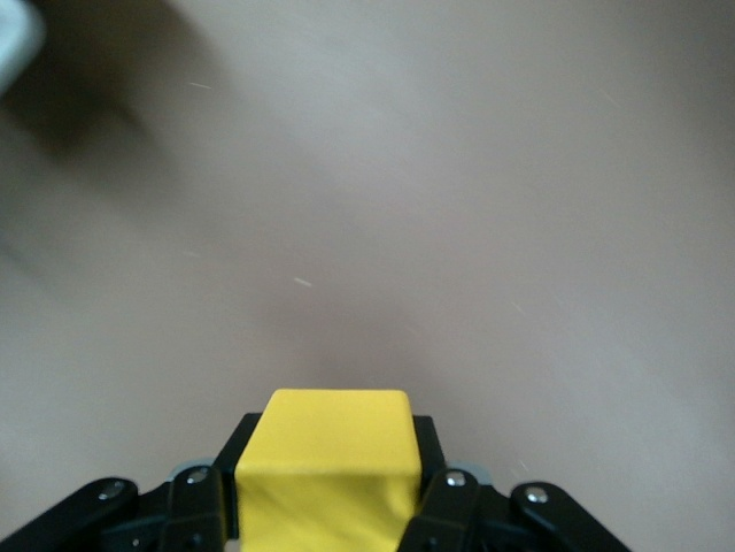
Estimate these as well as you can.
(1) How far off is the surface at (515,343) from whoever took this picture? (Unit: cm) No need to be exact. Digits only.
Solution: 40
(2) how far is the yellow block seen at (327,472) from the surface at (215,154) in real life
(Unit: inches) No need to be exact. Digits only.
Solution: 13
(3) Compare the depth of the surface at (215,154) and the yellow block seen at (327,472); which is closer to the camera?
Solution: yellow block seen at (327,472)
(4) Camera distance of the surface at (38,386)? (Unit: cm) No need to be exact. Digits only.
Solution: 42
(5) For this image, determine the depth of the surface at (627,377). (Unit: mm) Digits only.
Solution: 397
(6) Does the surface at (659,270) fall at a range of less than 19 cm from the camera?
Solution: no
